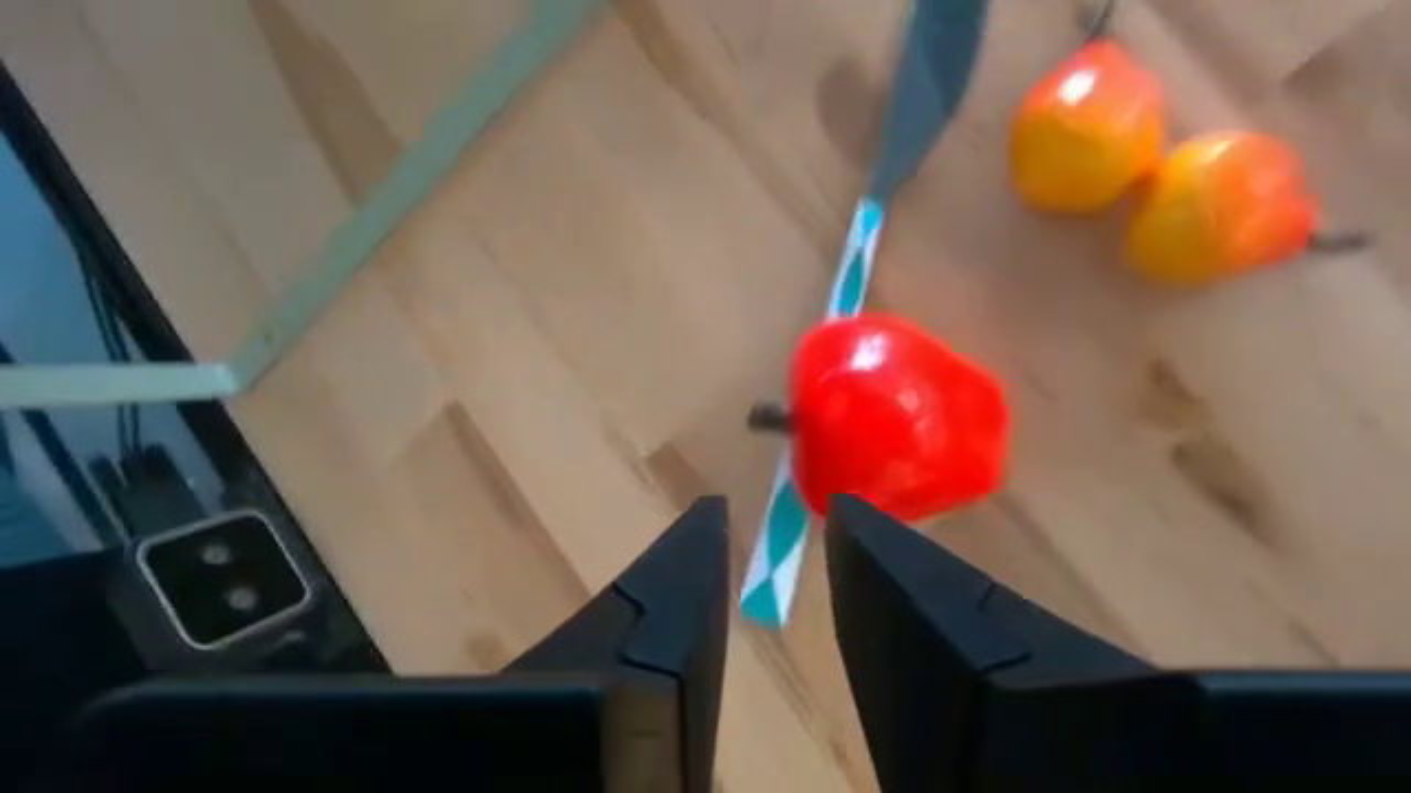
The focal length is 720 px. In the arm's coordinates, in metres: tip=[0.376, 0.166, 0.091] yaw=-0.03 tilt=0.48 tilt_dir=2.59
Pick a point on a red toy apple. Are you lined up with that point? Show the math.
Red toy apple: at (894, 419)
Spot straight below the gripper: (880, 440)
Error right in the picture ≈ 0.003 m
Error up in the picture ≈ 0.005 m
Picture right, in the arm's axes = (cos(yaw), sin(yaw)) = (cos(-0.03), sin(-0.03)) = (1.000, -0.030)
Picture up, in the arm's axes = (-sin(yaw), cos(yaw)) = (0.030, 1.000)
Move = error right × picture right + error up × picture up = 0.003 × (1.000, -0.030) + 0.005 × (0.030, 1.000) = (0.003, 0.005) m
New position = tip + move = (0.376, 0.166) + (0.003, 0.005) = (0.379, 0.171) m
Distance to move = √(0.003² + 0.005²) = 0.006 m
Lined up (within 0.02 m)? 0.006 < 0.02, so yes
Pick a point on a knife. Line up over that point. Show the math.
Knife: at (929, 80)
Spot straight below the gripper: (880, 440)
Error right in the picture ≈ 0.004 m
Error up in the picture ≈ 0.089 m
Picture right, in the arm's axes = (cos(yaw), sin(yaw)) = (cos(-0.03), sin(-0.03)) = (1.000, -0.030)
Picture up, in the arm's axes = (-sin(yaw), cos(yaw)) = (0.030, 1.000)
Move = error right × picture right + error up × picture up = 0.004 × (1.000, -0.030) + 0.089 × (0.030, 1.000) = (0.007, 0.089) m
New position = tip + move = (0.376, 0.166) + (0.007, 0.089) = (0.383, 0.255) m
Distance to move = √(0.007² + 0.089²) = 0.089 m
Lined up before moving (within 0.02 m)? 0.089 ≥ 0.02, so no
